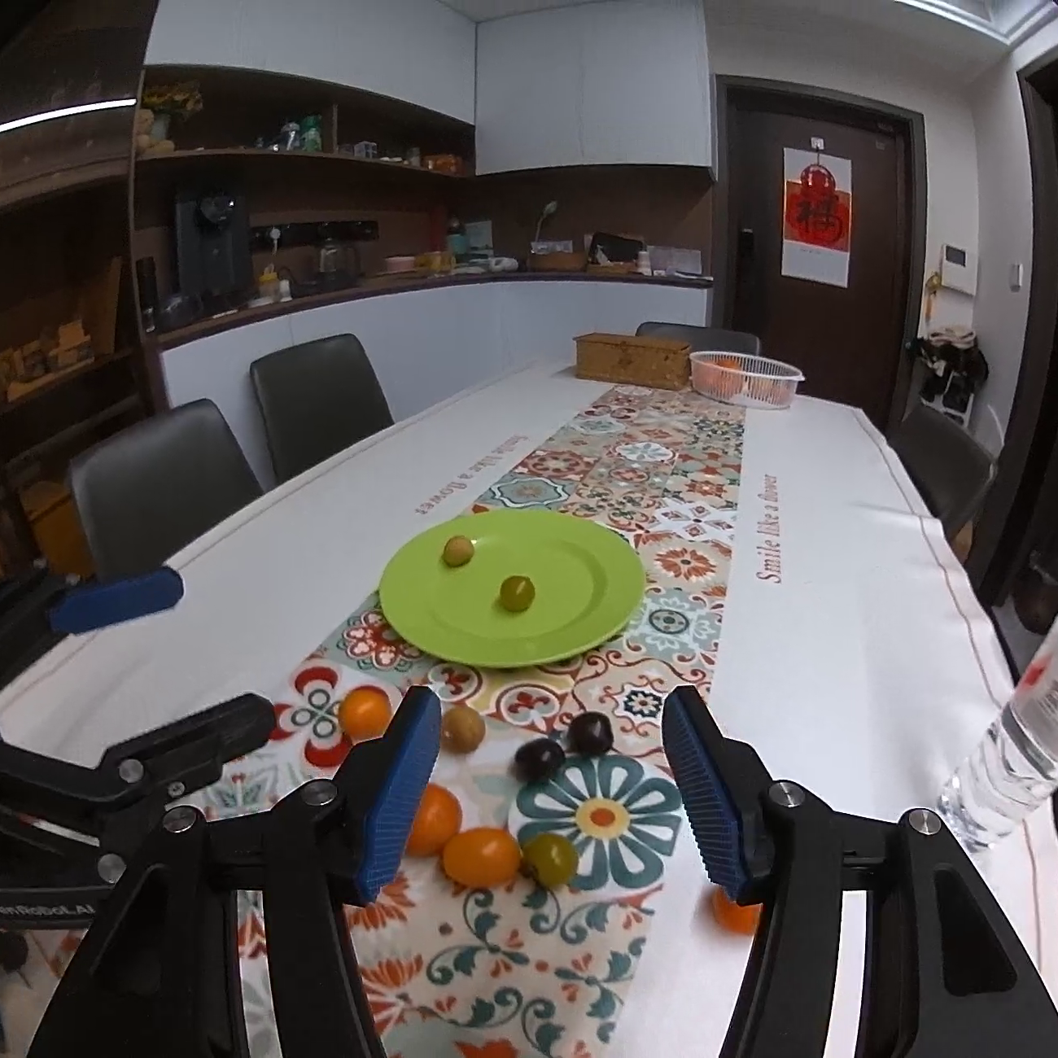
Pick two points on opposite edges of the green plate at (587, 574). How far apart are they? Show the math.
Real span: about 21.7 cm
Edge pixels: (379, 588), (644, 588)
Span in the image = 644 - 379 = 265 px
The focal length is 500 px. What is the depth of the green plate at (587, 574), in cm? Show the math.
Depth = focal length * real span / span in the image = 500 * 21.7 / 265 = 40.9 cm
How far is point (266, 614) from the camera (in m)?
0.401
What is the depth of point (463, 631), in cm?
37.7
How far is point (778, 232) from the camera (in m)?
1.800
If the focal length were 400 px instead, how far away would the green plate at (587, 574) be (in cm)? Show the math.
Depth = focal length * real span / span in the image = 400 * 21.7 / 265 = 32.8 cm
